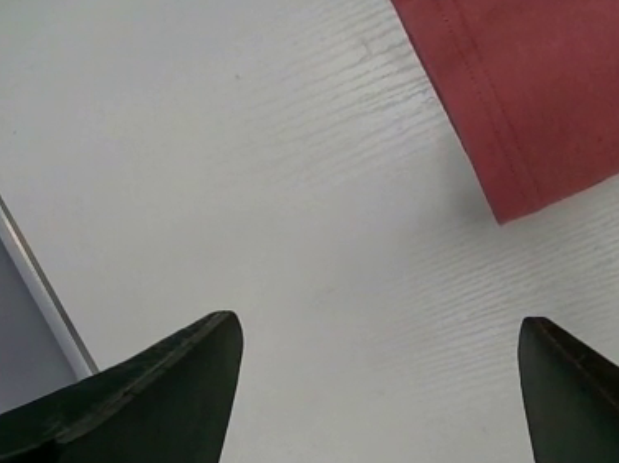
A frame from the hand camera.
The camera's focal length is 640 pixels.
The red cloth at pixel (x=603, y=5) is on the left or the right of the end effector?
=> right
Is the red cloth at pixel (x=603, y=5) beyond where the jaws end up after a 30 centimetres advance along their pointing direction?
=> no
